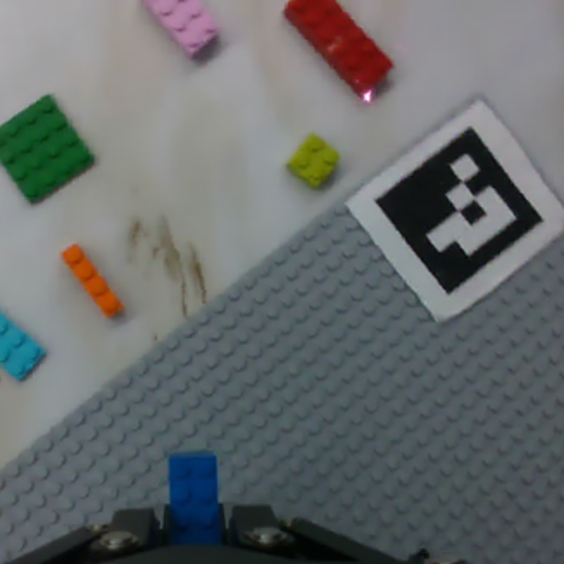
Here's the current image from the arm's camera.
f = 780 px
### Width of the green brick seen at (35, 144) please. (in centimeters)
It measures about 3.1 cm.

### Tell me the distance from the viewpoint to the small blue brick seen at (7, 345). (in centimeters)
Somewhere near 31.0 cm.

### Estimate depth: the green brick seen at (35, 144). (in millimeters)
Approximately 310 mm.

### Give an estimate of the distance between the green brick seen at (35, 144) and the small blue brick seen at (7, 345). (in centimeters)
About 8.1 cm.

